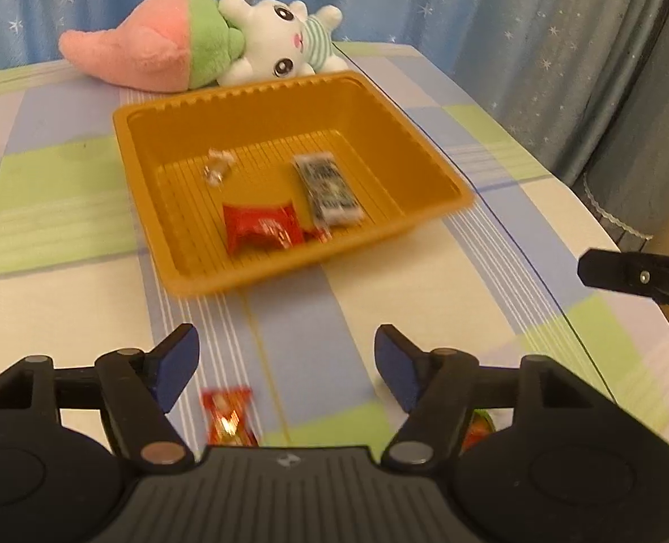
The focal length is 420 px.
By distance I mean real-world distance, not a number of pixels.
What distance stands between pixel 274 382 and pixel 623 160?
4.431ft

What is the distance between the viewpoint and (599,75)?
106.8 centimetres

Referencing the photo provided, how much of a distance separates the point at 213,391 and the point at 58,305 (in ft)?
0.481

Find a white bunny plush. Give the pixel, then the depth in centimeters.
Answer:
[282, 41], 47.4 centimeters

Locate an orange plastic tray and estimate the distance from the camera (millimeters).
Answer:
(418, 137), 398 millimeters

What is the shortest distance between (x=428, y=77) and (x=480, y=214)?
329 millimetres

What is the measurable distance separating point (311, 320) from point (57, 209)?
0.262 metres

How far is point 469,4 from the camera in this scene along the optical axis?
0.819m

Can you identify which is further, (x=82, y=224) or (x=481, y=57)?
(x=481, y=57)

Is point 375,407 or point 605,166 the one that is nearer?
point 375,407

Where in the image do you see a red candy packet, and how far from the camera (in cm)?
(231, 418), 25.5 cm

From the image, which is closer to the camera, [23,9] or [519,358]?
[519,358]

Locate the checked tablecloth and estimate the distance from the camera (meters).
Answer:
(44, 211), 0.332 meters

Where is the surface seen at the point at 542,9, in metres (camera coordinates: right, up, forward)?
(0.591, 0.682, 0.883)

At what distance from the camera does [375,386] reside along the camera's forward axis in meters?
0.307

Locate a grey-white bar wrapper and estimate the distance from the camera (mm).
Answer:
(327, 188), 387 mm

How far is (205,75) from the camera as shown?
448 millimetres

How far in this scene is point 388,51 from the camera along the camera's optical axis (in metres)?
0.691

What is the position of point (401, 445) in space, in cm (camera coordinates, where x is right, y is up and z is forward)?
(1.2, -2.9, 6.7)

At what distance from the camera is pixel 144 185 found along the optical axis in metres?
0.291

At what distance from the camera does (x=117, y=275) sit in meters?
0.315

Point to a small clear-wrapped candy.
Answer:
(217, 166)

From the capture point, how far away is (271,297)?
33.6 cm
